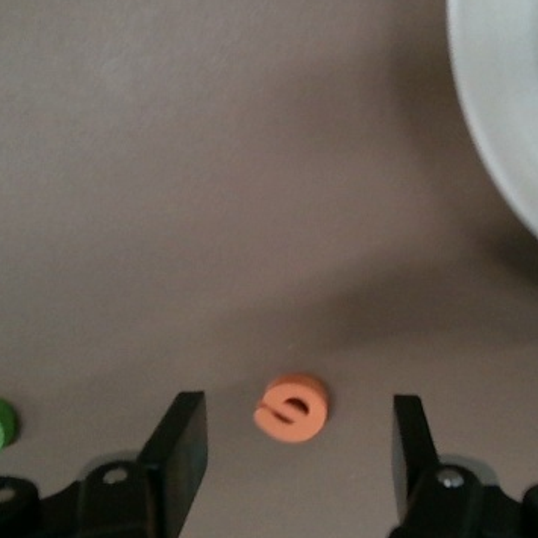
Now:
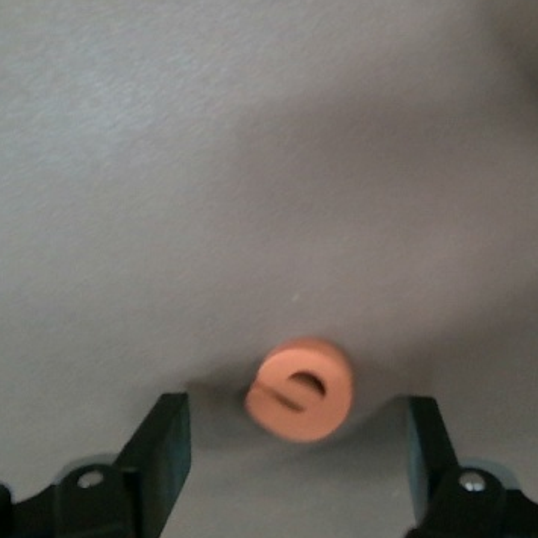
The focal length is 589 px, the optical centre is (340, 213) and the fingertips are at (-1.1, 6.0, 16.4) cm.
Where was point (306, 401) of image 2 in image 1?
[295, 417]
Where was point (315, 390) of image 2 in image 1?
[302, 410]
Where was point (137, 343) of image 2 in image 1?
[174, 374]
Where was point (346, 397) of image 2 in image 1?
[323, 415]
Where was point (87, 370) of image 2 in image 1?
[138, 392]
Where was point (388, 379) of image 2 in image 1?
[353, 402]
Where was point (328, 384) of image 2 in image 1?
[310, 406]
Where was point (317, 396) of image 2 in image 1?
[303, 414]
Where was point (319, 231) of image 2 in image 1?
[309, 303]
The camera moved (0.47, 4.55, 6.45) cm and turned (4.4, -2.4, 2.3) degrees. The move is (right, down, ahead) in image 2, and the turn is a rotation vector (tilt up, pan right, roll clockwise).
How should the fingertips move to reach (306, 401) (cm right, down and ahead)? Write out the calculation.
Same point in image 1: (295, 417)
Lens distortion: small
Corrected for the turn = (295, 417) rotated by (-4.4, 2.4, -2.3) degrees = (328, 470)
Disparity in y = 470 − 401 = 69 px
Pixels from centre = 470 − 213 = 257 px
Depth = (focal length × move down − pixels from centre × move ahead) / disparity = (589 × 4.55 − 257 × 6.45) / 69 = (2679.95 − 1657.65) / 69 = 1022.3 / 69 = 14.8 cm
Right of the camera = (x − centre x) × depth / focal length = (306 − 340) × 14.8 / 589 = -0.9 cm
Down from the camera = (y − centre y) × depth / focal length = (401 − 213) × 14.8 / 589 = 4.7 cm
From the fingertips = (right, down, depth) − fingertips = (-0.9, 4.7, 14.8) − (-1.1, 6.0, 16.4) = (0.2, -1.3, -1.6) cm
If I closed now, would that point be between the fingertips? maybe
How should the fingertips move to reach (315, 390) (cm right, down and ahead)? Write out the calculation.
Same point in image 1: (302, 410)
Lens distortion: small
Corrected for the turn = (302, 410) rotated by (-4.4, 2.4, -2.3) degrees = (335, 462)
Disparity in y = 462 − 390 = 72 px
Pixels from centre = 462 − 213 = 249 px
Depth = (focal length × move down − pixels from centre × move ahead) / disparity = (589 × 4.55 − 249 × 6.45) / 72 = (2679.95 − 1606.05) / 72 = 1073.9 / 72 = 14.9 cm
Right of the camera = (x − centre x) × depth / focal length = (315 − 340) × 14.9 / 589 = -0.6 cm
Down from the camera = (y − centre y) × depth / focal length = (390 − 213) × 14.9 / 589 = 4.5 cm
From the fingertips = (right, down, depth) − fingertips = (-0.6, 4.5, 14.9) − (-1.1, 6.0, 16.4) = (0.5, -1.5, -1.5) cm
If I closed now, would that point be between the fingertips? maybe
